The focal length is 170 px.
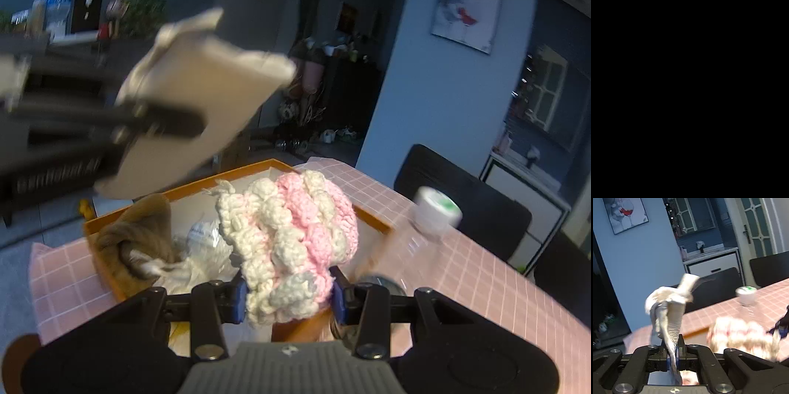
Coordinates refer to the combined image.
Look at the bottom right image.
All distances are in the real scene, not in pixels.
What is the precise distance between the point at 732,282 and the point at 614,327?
103.38 inches

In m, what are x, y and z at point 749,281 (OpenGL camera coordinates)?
(0.803, 0.196, -2.246)

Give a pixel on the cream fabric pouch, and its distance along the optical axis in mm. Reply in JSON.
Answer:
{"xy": [669, 310], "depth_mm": 130}

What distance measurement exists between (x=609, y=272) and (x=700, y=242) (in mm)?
1369

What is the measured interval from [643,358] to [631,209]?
6.686 ft

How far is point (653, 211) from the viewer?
1.79 metres

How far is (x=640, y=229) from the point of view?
1.81 meters

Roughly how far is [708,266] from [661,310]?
2078mm

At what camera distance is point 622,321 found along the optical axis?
302.2cm

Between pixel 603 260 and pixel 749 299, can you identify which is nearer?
pixel 749 299

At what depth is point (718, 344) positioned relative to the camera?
0.562ft

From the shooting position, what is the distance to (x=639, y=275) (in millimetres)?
1959

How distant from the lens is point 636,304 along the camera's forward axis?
204.1cm

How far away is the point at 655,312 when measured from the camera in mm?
130

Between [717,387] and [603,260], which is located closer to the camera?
[717,387]

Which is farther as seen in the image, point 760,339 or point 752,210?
point 752,210

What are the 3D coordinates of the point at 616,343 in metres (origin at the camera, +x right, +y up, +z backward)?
(-1.093, -0.703, -2.264)

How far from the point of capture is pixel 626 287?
1.97m
